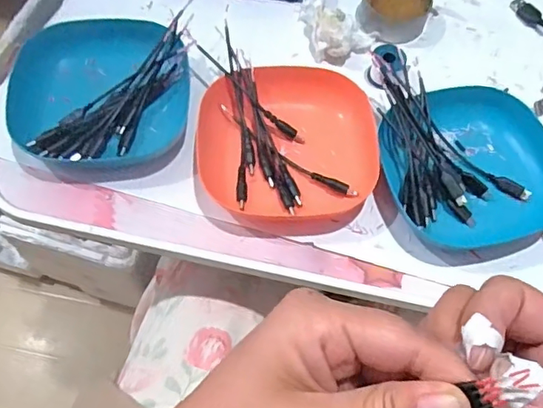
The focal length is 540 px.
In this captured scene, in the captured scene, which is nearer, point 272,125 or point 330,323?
point 330,323

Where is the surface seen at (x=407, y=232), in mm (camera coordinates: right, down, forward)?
(107, 22, 415)

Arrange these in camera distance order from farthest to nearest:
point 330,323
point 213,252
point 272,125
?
point 272,125 → point 213,252 → point 330,323

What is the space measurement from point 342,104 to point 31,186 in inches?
10.05

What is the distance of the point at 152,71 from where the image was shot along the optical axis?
0.454 m

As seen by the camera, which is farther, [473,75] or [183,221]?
[473,75]

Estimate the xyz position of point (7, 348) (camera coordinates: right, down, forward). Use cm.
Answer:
(-42.3, 23.2, 86.7)

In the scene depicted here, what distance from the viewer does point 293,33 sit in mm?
510

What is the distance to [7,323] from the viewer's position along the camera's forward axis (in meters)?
0.873

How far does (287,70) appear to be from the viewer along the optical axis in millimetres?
450

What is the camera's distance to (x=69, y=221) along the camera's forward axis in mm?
419

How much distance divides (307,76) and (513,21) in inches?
9.09

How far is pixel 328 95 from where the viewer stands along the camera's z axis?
17.60 inches

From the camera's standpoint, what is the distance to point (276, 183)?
1.397 feet

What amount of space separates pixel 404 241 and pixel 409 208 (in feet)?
0.087

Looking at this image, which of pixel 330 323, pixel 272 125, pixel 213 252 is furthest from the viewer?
pixel 272 125

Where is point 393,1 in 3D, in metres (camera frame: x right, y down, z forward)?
(0.115, -0.189, 0.509)

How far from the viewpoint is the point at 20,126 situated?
0.423m

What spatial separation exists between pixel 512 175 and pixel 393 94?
0.118 meters

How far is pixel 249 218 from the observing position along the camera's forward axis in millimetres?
411

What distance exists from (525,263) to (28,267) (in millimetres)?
768

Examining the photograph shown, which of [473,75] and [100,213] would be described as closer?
[100,213]

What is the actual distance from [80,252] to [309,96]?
42.0cm
